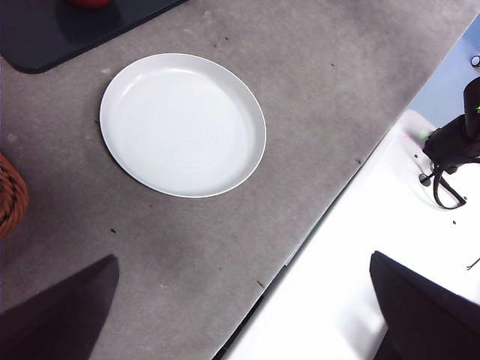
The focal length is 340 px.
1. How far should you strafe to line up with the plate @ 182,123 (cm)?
7.5 left
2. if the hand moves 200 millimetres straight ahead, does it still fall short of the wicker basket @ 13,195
no
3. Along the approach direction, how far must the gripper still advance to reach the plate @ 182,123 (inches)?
11.6
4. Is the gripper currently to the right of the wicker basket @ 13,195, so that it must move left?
yes
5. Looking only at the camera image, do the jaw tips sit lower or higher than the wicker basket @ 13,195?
lower
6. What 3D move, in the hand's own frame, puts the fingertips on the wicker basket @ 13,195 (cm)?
17.9 left, 3.2 down, 13.8 forward
